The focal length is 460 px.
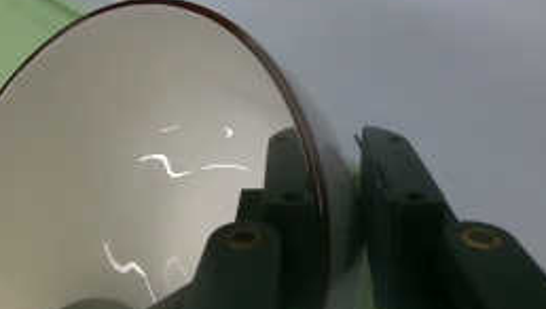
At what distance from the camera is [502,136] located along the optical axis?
134 millimetres

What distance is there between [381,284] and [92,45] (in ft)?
0.262

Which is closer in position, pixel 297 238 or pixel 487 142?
pixel 297 238

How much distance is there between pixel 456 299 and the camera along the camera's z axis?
0.061 meters

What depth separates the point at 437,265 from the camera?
2.71 inches

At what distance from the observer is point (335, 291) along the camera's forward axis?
0.250 feet

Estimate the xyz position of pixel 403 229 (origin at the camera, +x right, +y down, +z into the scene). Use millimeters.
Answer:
(21, 12, 73)

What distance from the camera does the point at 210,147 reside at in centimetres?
12.6

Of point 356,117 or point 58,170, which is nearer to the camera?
point 58,170

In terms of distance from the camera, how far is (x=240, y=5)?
19.1 cm

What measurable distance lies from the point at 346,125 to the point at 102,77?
0.267 feet

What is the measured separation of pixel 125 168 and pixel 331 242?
7.4 cm

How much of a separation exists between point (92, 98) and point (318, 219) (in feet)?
0.221

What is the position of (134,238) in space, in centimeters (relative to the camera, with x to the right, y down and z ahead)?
(-3.9, 2.4, 13.4)

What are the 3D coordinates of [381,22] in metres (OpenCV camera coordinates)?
(0.039, -0.047, 0.160)

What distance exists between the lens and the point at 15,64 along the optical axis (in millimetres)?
240

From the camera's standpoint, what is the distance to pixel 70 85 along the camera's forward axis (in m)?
0.113

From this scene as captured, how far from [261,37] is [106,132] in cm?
8.4

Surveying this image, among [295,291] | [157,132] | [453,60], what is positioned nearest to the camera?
[295,291]

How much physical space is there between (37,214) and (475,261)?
0.114 meters

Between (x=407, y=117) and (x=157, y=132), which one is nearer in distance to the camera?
(x=157, y=132)

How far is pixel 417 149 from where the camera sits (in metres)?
0.144

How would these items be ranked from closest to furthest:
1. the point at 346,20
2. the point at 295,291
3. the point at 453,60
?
the point at 295,291 < the point at 453,60 < the point at 346,20
